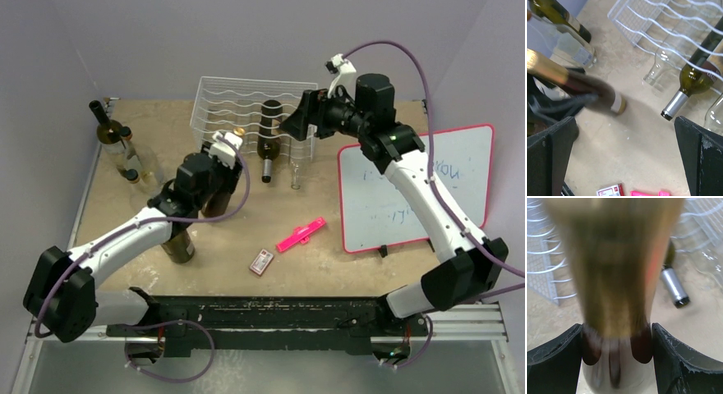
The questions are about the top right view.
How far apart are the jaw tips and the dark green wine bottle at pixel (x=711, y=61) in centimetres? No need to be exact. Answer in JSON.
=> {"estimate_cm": 29}
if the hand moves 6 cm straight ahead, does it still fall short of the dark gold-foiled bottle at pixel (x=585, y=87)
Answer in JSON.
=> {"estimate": true}
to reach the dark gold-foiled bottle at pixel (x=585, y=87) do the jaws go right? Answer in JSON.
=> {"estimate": false}
